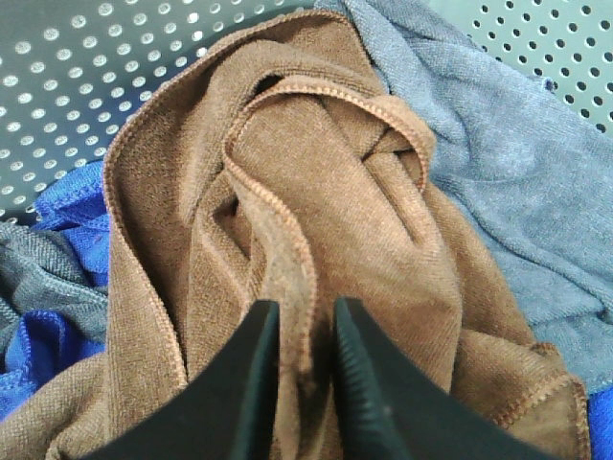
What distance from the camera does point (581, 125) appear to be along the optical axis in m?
0.24

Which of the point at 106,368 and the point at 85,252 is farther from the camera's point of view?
the point at 85,252

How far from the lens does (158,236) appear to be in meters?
0.21

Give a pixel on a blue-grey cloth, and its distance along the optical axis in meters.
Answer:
(497, 163), 0.239 meters

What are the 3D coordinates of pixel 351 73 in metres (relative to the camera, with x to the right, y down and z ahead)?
(0.020, -0.058, 0.204)

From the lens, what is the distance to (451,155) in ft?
0.83

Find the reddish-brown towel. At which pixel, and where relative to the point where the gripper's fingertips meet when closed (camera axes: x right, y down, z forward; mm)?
(327, 220), offset (8, -27, 52)

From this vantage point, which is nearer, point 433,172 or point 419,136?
point 419,136

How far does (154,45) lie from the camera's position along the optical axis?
198mm

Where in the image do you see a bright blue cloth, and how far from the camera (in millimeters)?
[57, 220], 236 millimeters

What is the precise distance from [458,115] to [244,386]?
0.21m

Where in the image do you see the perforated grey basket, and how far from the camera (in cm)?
[86, 76], 18.9 cm

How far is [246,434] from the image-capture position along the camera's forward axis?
0.08 metres

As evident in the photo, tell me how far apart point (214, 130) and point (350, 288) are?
0.09 meters

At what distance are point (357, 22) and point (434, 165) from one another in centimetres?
8.3

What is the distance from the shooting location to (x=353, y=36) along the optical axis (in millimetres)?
228

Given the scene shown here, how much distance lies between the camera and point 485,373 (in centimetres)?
17.0

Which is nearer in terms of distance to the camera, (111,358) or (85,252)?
(111,358)

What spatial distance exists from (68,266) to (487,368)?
0.19 m

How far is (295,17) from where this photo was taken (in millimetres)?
212

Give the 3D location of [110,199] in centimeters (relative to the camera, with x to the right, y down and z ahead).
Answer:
(-7.6, -0.4, 18.6)
